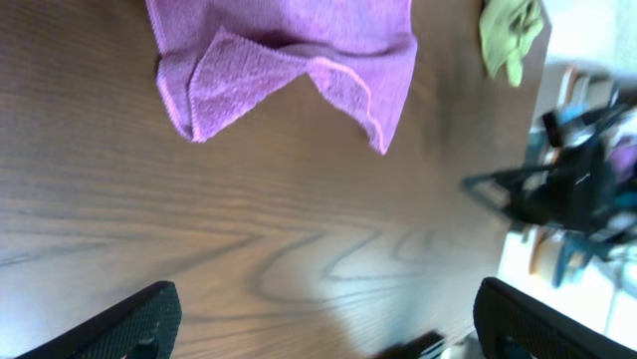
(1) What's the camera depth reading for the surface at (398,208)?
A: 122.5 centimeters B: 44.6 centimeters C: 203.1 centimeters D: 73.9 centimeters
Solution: B
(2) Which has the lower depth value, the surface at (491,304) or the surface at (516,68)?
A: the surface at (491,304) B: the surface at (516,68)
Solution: A
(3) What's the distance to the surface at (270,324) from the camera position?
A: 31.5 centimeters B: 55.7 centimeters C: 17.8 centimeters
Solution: A
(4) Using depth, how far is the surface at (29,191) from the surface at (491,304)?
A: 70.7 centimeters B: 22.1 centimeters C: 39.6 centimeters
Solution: B
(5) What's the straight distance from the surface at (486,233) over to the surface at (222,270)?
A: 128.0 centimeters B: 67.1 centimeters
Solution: B
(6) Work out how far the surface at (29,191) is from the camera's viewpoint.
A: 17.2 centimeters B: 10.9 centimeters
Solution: A
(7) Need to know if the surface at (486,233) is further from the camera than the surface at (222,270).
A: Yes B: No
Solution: A
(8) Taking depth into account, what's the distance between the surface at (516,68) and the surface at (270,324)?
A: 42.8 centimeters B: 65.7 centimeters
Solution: B
